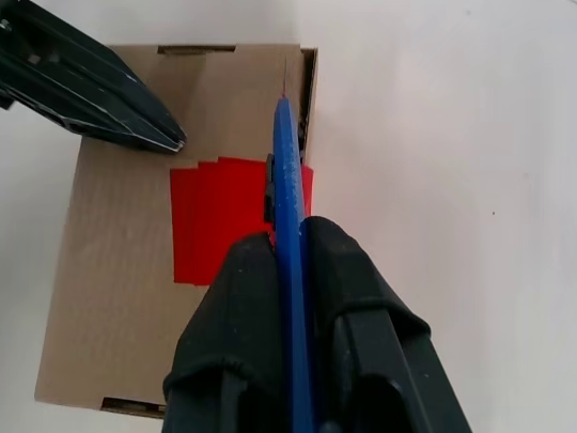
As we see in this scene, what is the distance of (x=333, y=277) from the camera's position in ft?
0.224

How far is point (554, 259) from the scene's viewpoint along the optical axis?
221 millimetres

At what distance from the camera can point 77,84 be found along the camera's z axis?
13.3cm

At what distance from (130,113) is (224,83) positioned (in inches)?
1.52

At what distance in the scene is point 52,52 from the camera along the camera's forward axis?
0.444 ft

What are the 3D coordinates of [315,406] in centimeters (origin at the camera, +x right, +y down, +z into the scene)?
(0.4, 2.8, 6.1)

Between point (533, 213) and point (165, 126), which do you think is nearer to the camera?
point (165, 126)

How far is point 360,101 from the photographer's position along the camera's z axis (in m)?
0.242

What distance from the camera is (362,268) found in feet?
0.231

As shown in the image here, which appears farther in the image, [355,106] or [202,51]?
[355,106]

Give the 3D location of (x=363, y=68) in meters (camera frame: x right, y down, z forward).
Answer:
(0.044, -0.087, 0.246)

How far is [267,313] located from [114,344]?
0.314 feet

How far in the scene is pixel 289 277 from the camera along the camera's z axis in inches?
2.86

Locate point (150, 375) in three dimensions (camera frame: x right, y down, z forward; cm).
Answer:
(-4.5, 5.1, 13.4)

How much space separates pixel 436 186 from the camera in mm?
230

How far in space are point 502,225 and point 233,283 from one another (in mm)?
199

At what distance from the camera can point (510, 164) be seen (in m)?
0.232

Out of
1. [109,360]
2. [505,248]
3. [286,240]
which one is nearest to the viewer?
[286,240]

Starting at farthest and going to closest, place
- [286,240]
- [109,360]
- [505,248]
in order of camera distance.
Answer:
[505,248]
[109,360]
[286,240]

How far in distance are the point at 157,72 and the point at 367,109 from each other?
12.5cm

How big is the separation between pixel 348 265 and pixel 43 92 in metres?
0.118
